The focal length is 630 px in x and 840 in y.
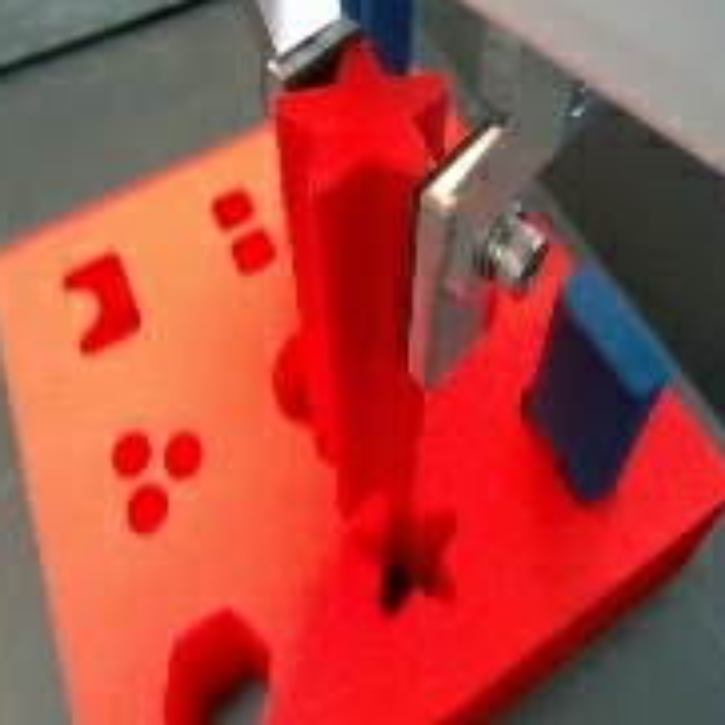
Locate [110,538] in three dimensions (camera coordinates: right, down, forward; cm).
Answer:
(-9.0, 4.7, 21.8)

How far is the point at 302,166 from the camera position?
0.127 metres

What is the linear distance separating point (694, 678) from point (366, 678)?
0.138 m

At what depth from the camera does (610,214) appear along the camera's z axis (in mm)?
333

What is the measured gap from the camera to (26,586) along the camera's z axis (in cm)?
26.2

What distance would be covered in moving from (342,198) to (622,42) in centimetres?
5.4

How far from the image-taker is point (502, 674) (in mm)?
195

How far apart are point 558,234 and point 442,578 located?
193 millimetres

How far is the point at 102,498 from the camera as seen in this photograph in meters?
0.225

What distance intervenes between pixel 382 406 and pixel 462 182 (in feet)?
0.180

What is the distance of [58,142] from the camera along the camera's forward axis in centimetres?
40.5

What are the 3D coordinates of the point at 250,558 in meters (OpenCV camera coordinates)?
(-0.039, 0.051, 0.214)

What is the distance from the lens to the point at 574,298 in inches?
7.85

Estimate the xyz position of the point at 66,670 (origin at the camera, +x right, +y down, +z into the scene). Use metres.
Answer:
(-0.096, 0.075, 0.196)

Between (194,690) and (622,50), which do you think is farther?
(194,690)

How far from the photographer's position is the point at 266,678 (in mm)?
228

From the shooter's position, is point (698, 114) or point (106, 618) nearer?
point (698, 114)

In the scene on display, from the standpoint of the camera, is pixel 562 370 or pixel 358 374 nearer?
pixel 358 374

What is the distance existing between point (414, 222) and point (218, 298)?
0.552 ft

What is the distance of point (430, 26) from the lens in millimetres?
437

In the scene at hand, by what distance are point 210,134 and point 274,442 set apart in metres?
0.223

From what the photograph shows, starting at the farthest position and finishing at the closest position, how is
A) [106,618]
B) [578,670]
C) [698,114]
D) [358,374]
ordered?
[578,670] > [106,618] > [358,374] > [698,114]

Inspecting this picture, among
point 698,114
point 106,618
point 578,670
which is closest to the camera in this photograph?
point 698,114
